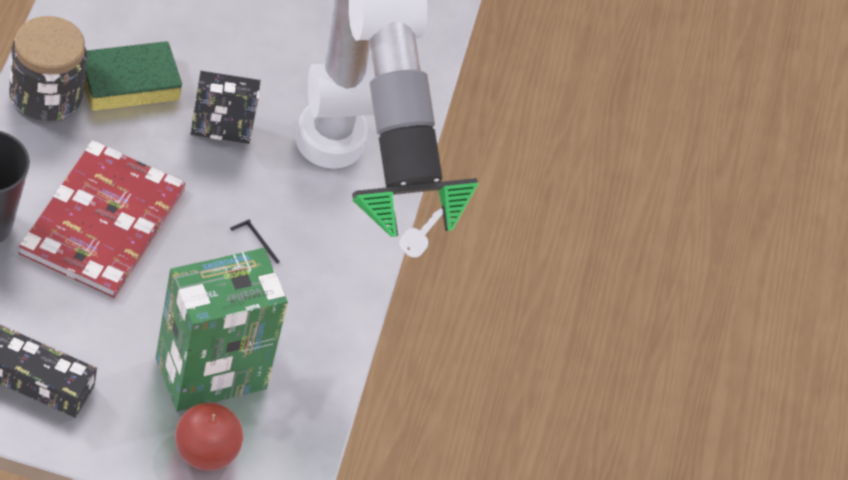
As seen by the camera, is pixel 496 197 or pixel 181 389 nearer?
pixel 181 389

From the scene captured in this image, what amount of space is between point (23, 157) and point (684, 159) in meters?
1.667

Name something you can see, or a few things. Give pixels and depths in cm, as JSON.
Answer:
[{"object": "key", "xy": [417, 237], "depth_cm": 224.2}, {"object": "book", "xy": [102, 219], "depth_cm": 247.4}]

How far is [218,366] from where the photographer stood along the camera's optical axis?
7.608 feet

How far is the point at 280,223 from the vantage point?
2.533 meters

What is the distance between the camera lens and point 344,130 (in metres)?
2.564

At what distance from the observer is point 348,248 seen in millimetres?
2530

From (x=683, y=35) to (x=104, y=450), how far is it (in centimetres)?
193.4

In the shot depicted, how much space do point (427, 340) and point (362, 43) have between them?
1092mm

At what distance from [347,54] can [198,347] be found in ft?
1.315

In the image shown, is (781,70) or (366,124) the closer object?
(366,124)

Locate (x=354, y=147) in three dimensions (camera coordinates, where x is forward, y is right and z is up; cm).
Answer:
(257.5, -7.9, 10.6)

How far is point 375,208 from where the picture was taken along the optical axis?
223.2 cm

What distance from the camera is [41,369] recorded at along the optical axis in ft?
7.607

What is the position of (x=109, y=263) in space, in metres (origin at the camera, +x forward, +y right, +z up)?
(2.442, -0.341, -0.025)

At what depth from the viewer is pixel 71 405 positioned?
2.319 metres

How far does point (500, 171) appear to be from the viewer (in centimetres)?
372.5

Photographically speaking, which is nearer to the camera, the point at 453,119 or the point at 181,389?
the point at 181,389
